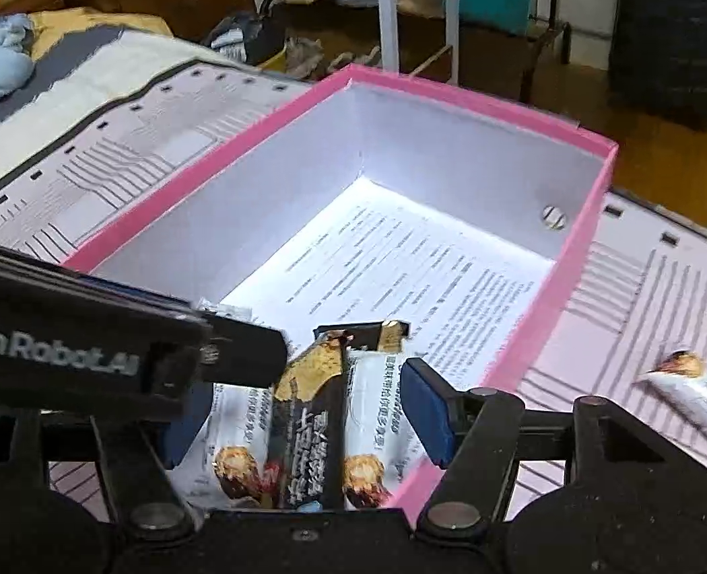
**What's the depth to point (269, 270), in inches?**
I'd estimate 14.4 in.

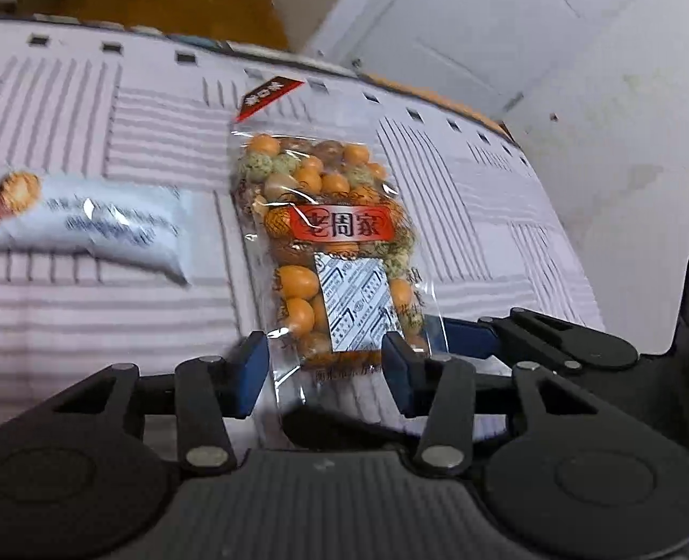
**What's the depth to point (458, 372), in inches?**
I'd estimate 3.9 in.

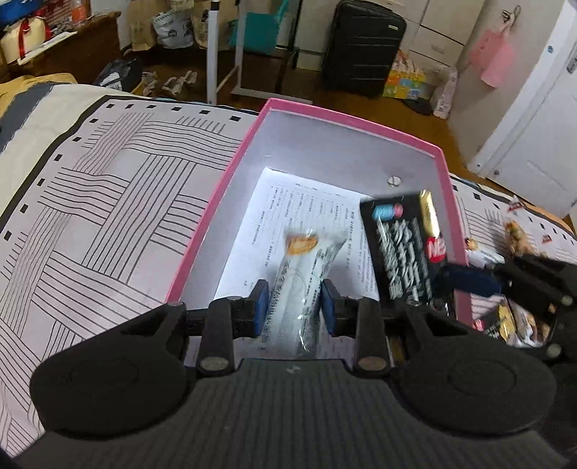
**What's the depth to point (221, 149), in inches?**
I'd estimate 14.2 in.

